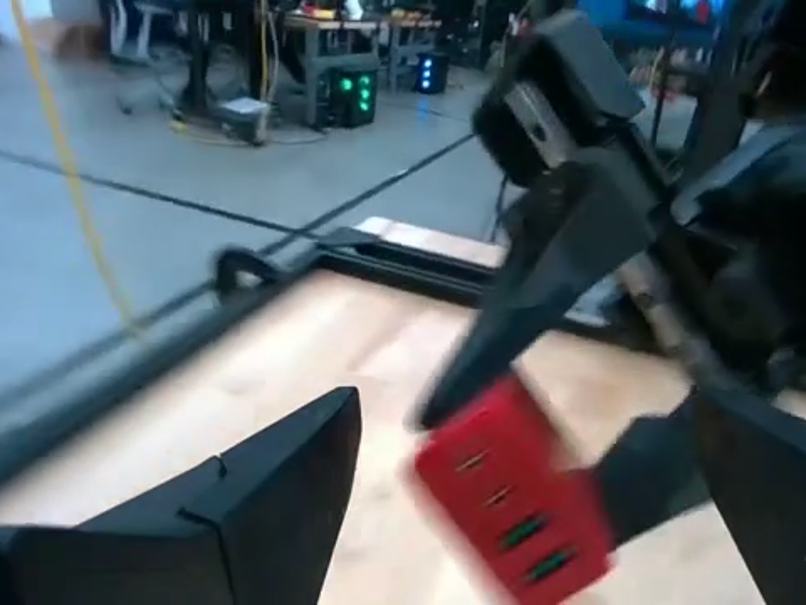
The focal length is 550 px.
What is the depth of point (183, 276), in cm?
218.2
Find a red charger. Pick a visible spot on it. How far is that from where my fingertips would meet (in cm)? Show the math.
Where the fingertips would meet: pixel (523, 403), depth ≈ 11.0 cm
Red charger: pixel (507, 486), depth ≈ 11.7 cm
Forward = object depth - fingertip depth = 11.7 - 11.0 = 0.7 cm
Right of the fingertips ≈ -0.3 cm
Down from the fingertips ≈ 1.9 cm
Distance = √(forward² + right² + down²) = √(0.7² + (-0.3)² + 1.9²) = 2.0 cm
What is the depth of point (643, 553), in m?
0.337
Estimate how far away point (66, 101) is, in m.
4.011
